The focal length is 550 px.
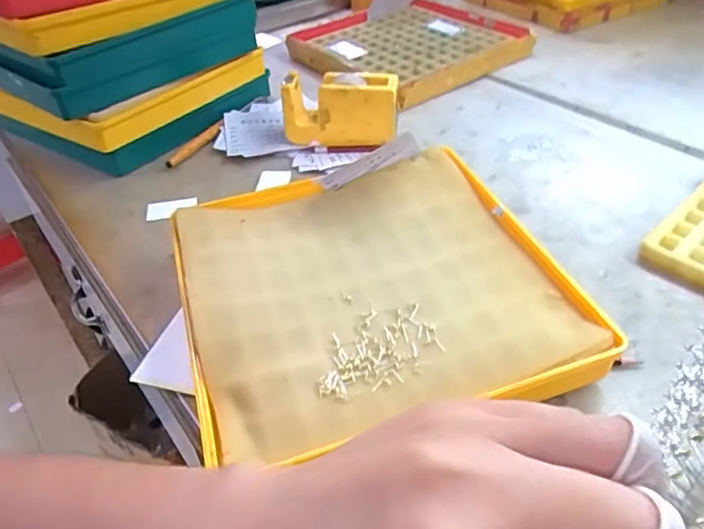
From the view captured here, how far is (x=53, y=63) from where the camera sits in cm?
54.4

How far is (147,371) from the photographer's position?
1.340 ft

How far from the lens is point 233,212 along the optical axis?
49.0cm

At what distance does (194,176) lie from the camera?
607 mm

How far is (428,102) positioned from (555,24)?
34.2 centimetres

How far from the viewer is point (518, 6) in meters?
1.010

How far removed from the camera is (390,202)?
1.654ft

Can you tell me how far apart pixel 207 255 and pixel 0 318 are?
1.460 meters

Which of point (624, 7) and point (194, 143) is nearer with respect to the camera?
point (194, 143)

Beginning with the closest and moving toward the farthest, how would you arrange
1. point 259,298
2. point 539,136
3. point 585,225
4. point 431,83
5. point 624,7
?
point 259,298, point 585,225, point 539,136, point 431,83, point 624,7

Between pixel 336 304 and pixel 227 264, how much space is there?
0.311 ft

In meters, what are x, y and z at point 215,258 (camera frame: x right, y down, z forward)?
(-0.109, -0.005, 0.440)

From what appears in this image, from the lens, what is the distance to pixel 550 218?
0.537m

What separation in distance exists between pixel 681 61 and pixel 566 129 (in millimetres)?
273

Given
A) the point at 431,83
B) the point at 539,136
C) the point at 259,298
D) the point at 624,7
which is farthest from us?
the point at 624,7

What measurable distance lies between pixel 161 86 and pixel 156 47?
1.67 inches

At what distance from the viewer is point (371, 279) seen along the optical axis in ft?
1.423

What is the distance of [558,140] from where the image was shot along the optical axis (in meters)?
0.649

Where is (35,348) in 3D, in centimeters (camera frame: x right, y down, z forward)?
(-94.7, 25.2, 164.8)

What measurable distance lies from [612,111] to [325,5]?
1.948ft

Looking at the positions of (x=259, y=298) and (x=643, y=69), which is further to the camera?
(x=643, y=69)

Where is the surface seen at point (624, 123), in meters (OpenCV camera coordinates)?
(0.328, -0.170, 0.664)

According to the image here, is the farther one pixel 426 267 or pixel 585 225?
pixel 585 225
